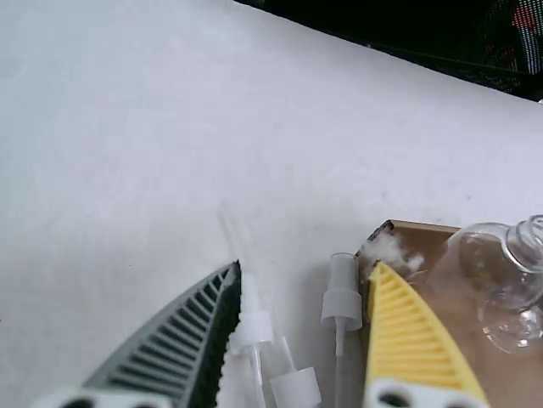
Operator: How far away does point [433, 360] sit from the point where this was shot? Report lengths in millimeters. No need to be exact.
Robot: 92 millimeters
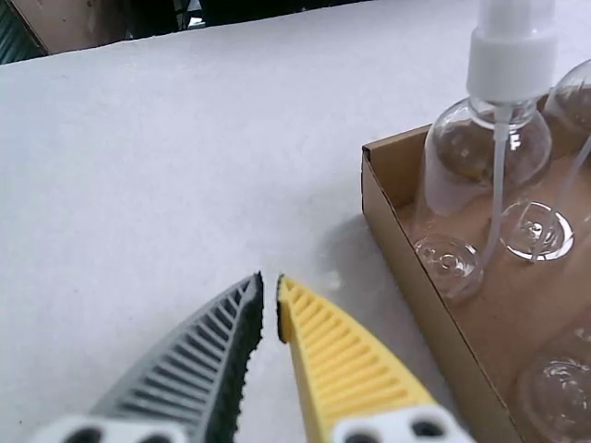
Operator: How far away does point [174, 75] sit from the point where this was shot? Report lengths in millimeters. No need to be exact.
Robot: 357 millimeters
